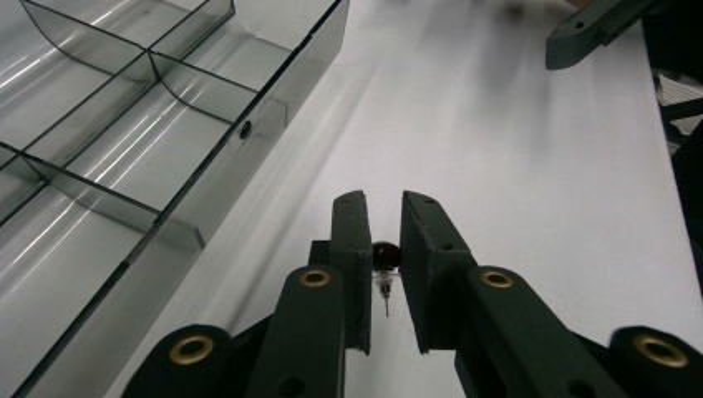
By my estimate, the point at (541, 304) is 6 cm from the camera.
Of the small dark red bead at (382, 254) and the point at (420, 106), the lower depth value goes to the small dark red bead at (382, 254).
The camera sees the point at (106, 163) at a depth of 14 cm.
The point at (106, 163) and the small dark red bead at (382, 254) sit about 12 cm from each other.
The camera is separated from the point at (415, 342) by 13 cm.
The camera sees the point at (73, 27) at a depth of 16 cm.
